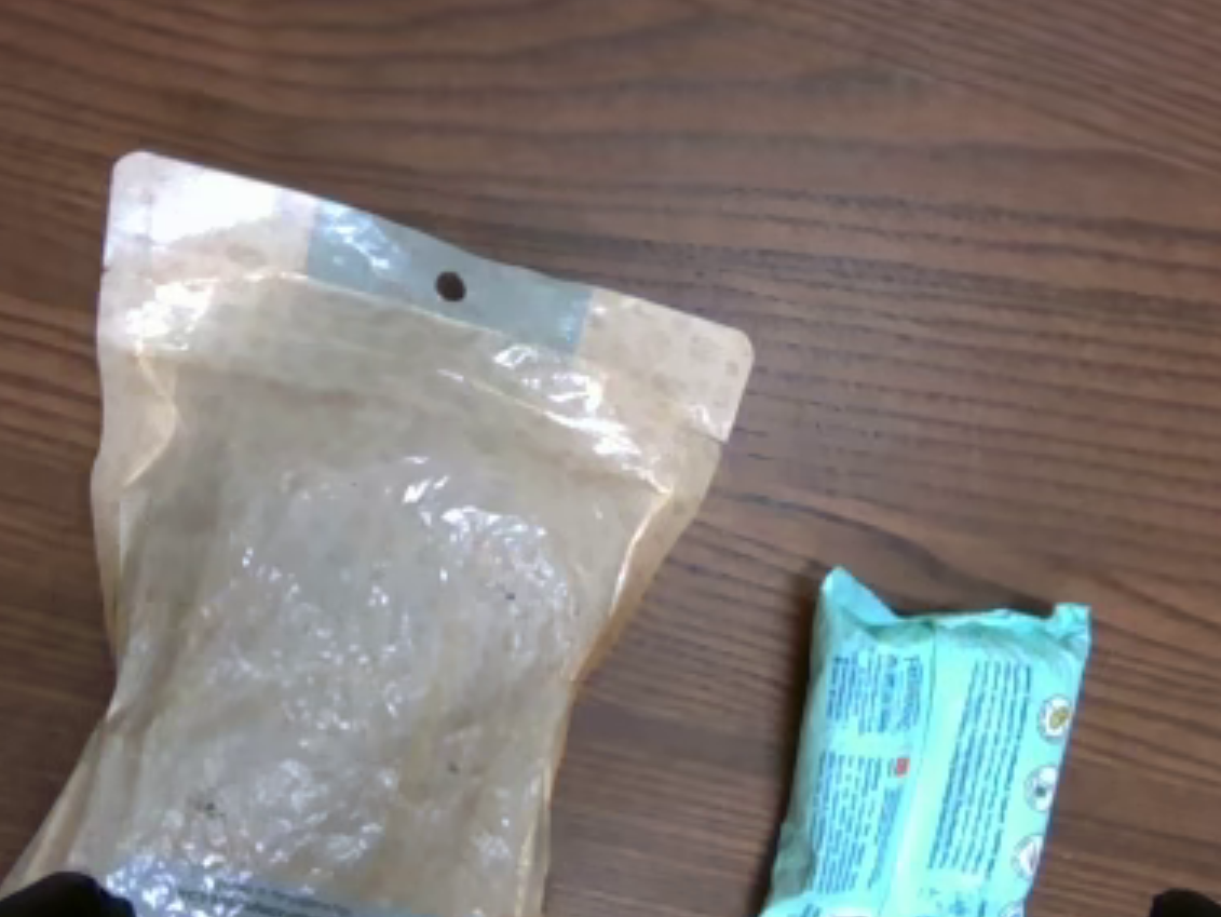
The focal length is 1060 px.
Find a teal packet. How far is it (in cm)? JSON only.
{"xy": [947, 691], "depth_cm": 27.9}
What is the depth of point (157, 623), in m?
0.244
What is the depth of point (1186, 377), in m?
0.312
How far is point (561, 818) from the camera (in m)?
0.296
